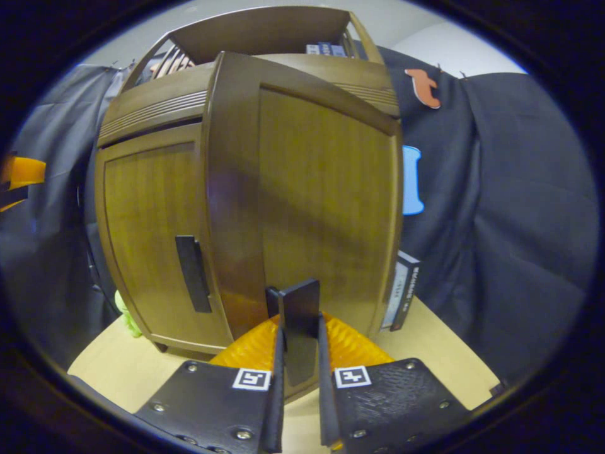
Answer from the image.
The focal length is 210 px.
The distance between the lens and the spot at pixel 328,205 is 139mm.
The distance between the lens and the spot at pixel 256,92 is 94mm.
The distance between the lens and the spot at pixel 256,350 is 78mm.
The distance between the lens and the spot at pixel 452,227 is 671mm.
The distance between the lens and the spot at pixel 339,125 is 130mm.
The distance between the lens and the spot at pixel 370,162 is 145mm.
